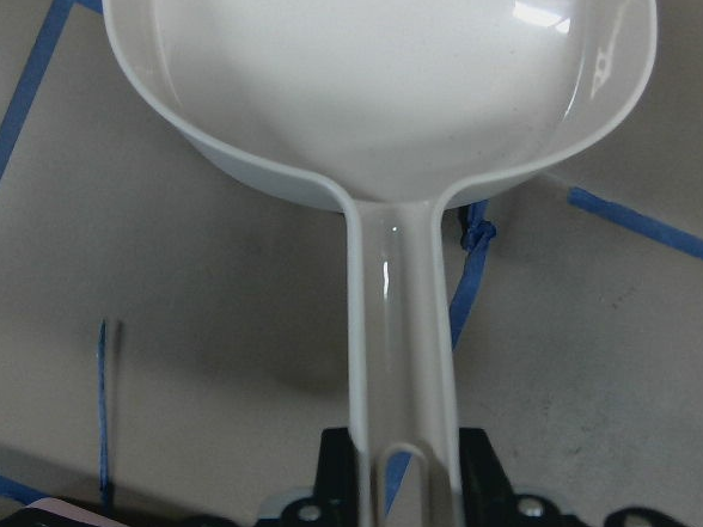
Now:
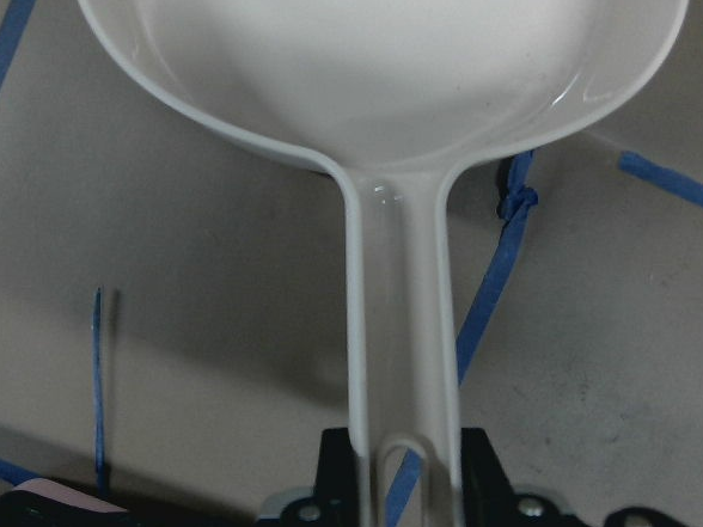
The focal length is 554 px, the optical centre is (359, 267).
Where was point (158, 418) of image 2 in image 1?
[157, 439]
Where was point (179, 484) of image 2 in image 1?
[177, 500]
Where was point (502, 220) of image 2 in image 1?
[465, 251]
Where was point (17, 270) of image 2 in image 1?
[31, 306]
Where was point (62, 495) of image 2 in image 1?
[69, 511]
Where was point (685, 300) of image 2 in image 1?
[635, 320]
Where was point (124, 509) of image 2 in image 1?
[127, 525]
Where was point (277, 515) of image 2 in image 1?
on the gripper
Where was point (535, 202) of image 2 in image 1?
[493, 234]
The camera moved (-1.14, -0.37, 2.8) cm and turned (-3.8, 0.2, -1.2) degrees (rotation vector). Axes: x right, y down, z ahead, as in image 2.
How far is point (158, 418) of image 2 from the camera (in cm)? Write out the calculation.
Match in image 1: (157, 439)
Lens distortion: small
Corrected for the turn = (157, 439) rotated by (3.8, -0.2, 1.2) degrees = (155, 395)
Parallax in y = 395 − 418 = -23 px
Pixels from centre = 395 − 267 = 128 px
Depth = (focal length × move down − pixels from centre × move ahead) ÷ parallax = (554 × (-0.37) − 128 × 2.8) ÷ (-23) = (-204.98 − 358.4) ÷ (-23) = -563.38 ÷ (-23) = 24.5 cm
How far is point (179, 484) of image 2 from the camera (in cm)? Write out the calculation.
Match in image 1: (177, 500)
Lens distortion: small
Corrected for the turn = (177, 500) rotated by (3.8, -0.2, 1.2) degrees = (175, 454)
Parallax in y = 454 − 484 = -30 px
Pixels from centre = 454 − 267 = 187 px
Depth = (focal length × move down − pixels from centre × move ahead) ÷ parallax = (554 × (-0.37) − 187 × 2.8) ÷ (-30) = (-204.98 − 523.6) ÷ (-30) = -728.58 ÷ (-30) = 24.3 cm
